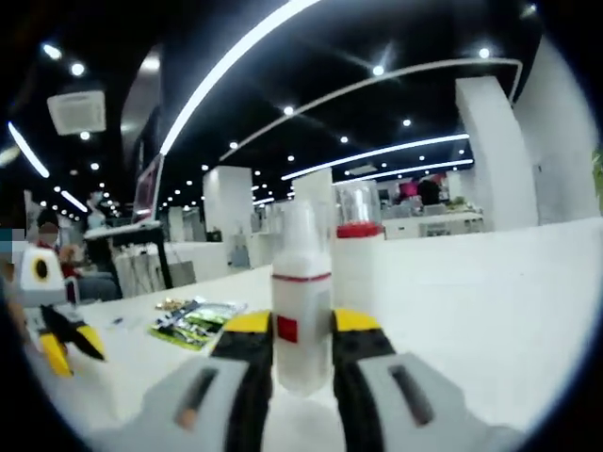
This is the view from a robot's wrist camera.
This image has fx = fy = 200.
Distance of the pump bottle located at 301,311 from the lens (meters)? Leave out the unit. Answer: 0.09
between pixel 426,157 and pixel 377,254 which is further from camera Answer: pixel 426,157
How far is pixel 200,134 from me, looking through this camera (meters)? Leave out the unit. Answer: 3.14
